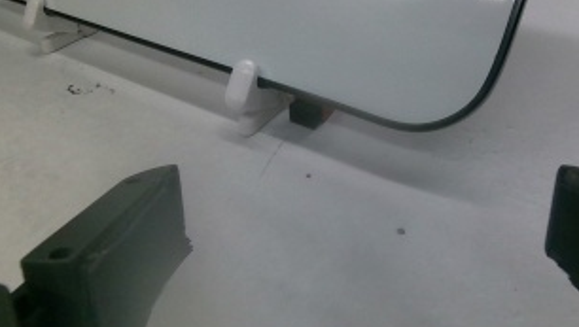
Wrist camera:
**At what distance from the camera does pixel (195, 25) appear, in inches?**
8.0 in

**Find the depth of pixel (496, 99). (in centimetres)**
20.3 cm

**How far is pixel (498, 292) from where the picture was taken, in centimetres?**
13.2 cm

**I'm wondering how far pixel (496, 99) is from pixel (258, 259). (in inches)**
5.7 in

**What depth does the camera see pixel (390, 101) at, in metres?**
0.156 m

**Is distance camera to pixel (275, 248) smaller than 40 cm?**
yep

